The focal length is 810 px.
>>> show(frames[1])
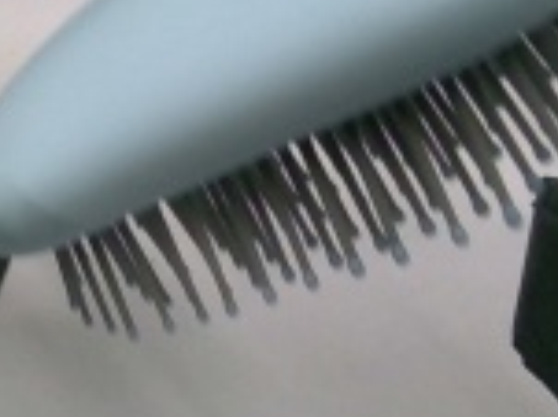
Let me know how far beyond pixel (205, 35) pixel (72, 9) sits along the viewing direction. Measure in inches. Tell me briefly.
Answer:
12.2 inches behind.
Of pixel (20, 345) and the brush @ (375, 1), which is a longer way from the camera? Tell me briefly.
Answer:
Pixel (20, 345).
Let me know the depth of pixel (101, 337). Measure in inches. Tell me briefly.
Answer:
Estimated at 9.0 inches.
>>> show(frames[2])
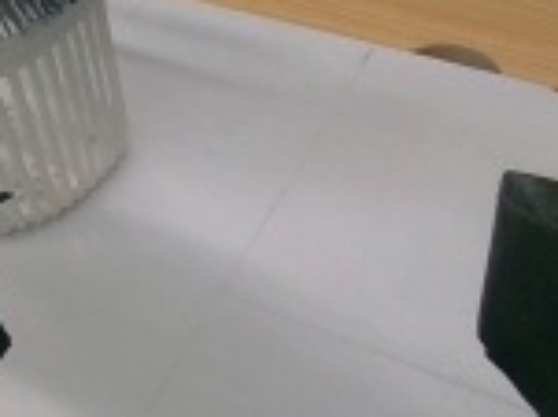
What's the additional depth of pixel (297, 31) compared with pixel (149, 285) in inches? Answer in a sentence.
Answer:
Pixel (297, 31) sits 3.8 inches further back.
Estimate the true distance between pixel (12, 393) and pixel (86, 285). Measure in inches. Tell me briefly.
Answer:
Close to 1.9 inches.
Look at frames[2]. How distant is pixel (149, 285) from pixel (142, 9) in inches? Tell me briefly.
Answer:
Straight line: 6.8 inches.
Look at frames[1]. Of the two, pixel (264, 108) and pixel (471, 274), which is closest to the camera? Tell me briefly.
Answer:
Pixel (264, 108), it seems.
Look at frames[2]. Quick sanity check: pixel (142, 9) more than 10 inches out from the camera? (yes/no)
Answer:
Yes
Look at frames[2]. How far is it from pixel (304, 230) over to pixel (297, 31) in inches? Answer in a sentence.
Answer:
They're about 4.8 inches apart.
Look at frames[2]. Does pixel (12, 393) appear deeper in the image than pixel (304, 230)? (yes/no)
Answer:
No
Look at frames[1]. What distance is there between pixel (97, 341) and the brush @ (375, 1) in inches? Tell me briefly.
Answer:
Best guess: 6.6 inches.
